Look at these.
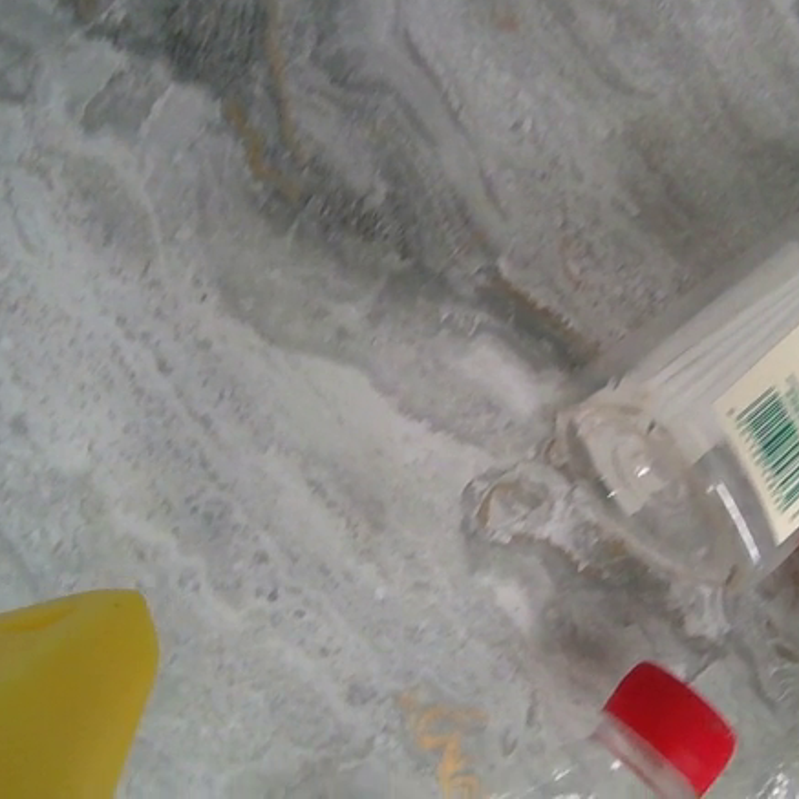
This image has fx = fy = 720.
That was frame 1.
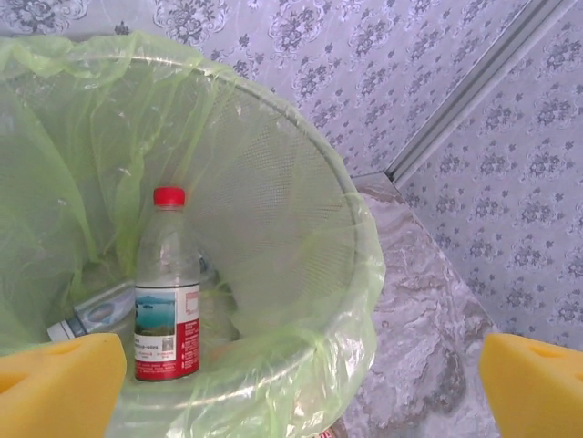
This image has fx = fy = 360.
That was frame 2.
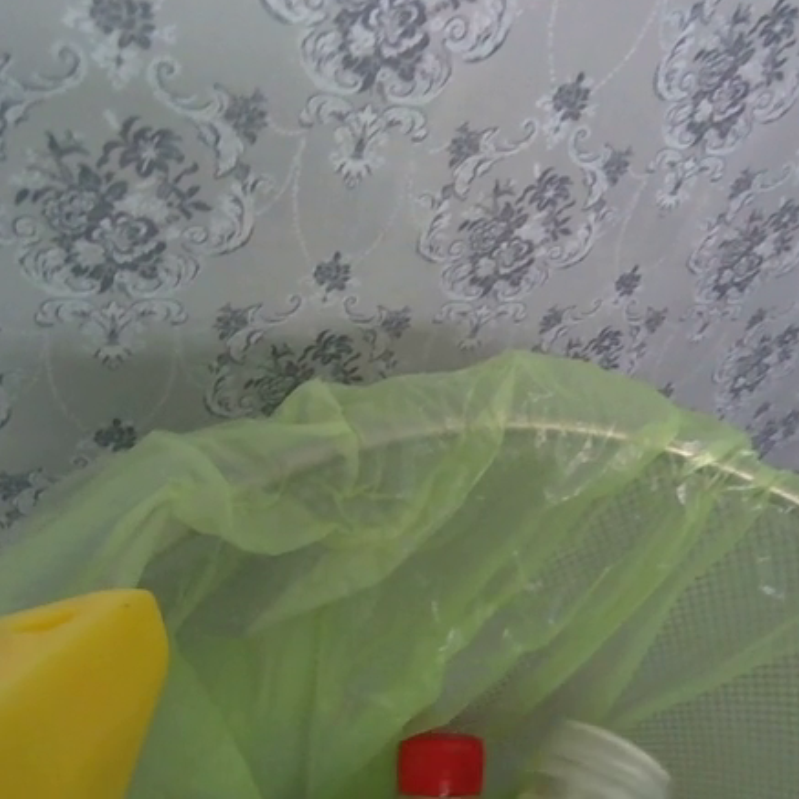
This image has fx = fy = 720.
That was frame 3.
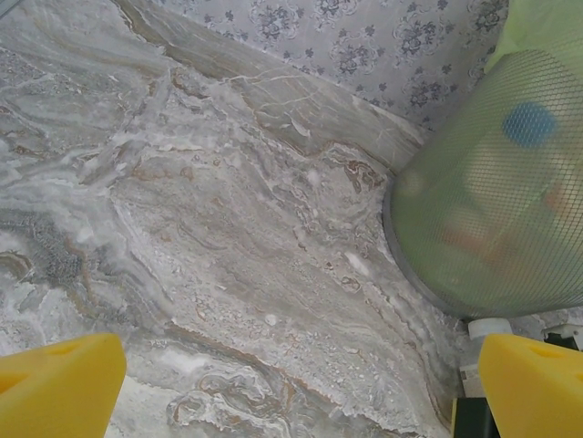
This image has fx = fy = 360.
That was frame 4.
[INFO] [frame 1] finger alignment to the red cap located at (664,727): Right by 3.9 cm; down by 8.4 cm.
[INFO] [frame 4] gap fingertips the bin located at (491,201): 24.8 cm.
